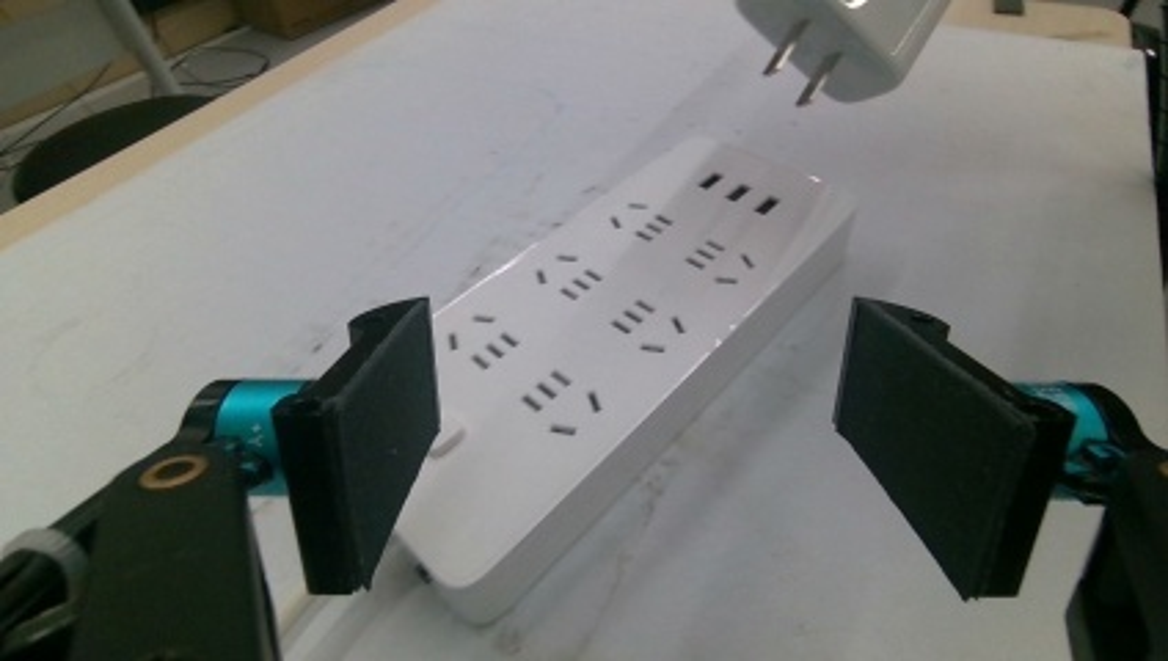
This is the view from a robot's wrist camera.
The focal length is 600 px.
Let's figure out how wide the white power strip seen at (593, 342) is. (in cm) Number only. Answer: 8.9
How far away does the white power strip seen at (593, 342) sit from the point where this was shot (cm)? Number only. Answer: 20.2
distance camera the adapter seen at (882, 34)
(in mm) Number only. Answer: 162
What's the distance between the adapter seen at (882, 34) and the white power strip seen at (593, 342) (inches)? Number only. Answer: 4.8
